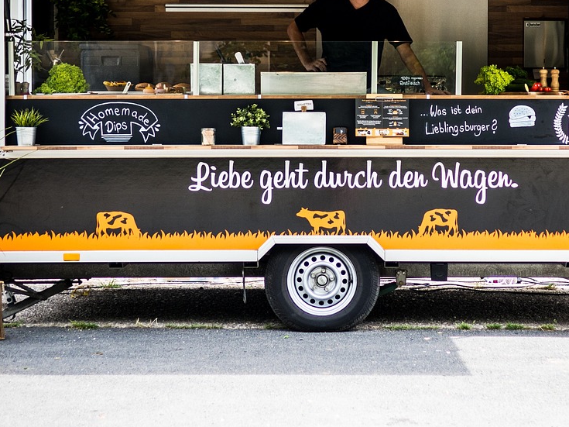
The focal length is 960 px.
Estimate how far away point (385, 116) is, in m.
6.582
